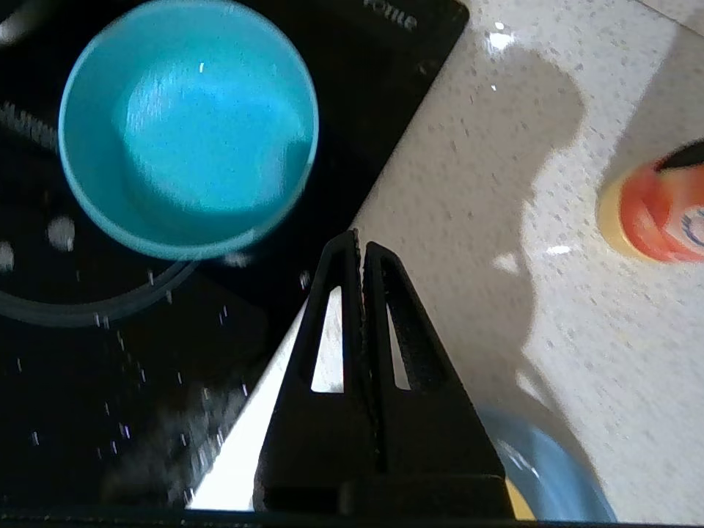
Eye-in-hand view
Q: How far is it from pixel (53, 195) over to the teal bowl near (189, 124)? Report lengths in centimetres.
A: Roughly 8.6 cm.
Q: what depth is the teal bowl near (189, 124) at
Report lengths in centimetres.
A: Roughly 23.3 cm.
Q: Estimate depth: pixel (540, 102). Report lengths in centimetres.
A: Roughly 27.4 cm.
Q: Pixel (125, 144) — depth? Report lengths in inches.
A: Roughly 8.9 in.
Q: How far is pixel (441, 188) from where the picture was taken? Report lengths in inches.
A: Roughly 10.5 in.
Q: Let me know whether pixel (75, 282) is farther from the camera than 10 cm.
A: Yes.
